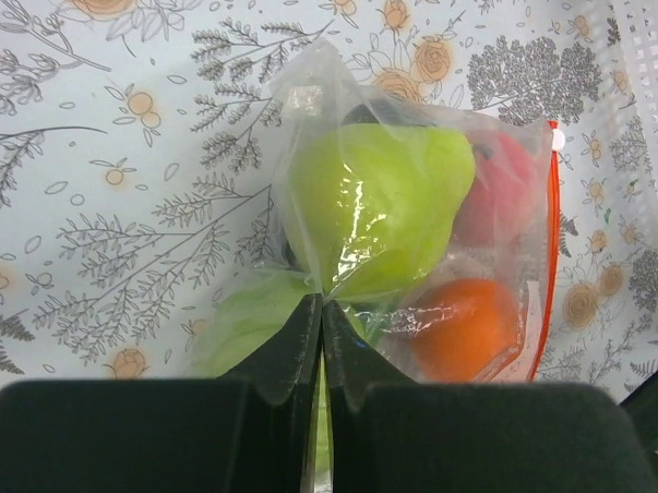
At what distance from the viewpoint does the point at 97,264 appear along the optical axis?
23.2cm

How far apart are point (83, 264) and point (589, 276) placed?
0.381 m

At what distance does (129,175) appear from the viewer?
0.767ft

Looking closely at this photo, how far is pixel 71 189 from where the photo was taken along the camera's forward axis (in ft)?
0.736

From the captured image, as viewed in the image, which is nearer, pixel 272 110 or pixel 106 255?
pixel 106 255

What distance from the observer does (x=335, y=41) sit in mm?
268

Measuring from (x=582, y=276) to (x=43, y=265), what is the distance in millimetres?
391

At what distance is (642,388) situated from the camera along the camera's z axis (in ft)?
1.321

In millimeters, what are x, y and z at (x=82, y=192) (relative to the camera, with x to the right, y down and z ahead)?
(-132, -29, 226)

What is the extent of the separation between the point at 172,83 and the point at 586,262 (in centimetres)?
34.5

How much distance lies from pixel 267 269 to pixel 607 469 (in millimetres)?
241

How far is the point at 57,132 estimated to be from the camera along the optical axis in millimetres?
220

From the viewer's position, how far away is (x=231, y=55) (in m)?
0.248

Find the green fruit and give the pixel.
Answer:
(372, 202)

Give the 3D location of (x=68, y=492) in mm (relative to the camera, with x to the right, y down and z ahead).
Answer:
(-17, 16, 28)

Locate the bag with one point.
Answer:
(312, 82)

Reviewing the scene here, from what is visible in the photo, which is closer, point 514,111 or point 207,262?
point 207,262

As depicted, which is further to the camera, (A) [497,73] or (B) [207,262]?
(A) [497,73]

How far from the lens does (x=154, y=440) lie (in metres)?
0.030
